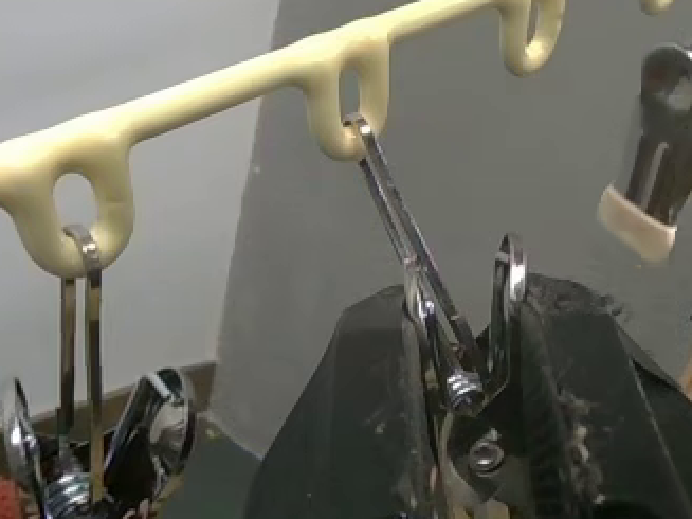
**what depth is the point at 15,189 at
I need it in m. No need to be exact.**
0.08 m

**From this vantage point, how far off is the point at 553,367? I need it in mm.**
78 mm

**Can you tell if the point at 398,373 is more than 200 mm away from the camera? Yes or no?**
no

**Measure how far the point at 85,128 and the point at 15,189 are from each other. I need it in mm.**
12 mm

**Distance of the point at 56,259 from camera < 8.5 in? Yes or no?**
yes

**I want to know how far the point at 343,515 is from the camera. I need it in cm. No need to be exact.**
7 cm

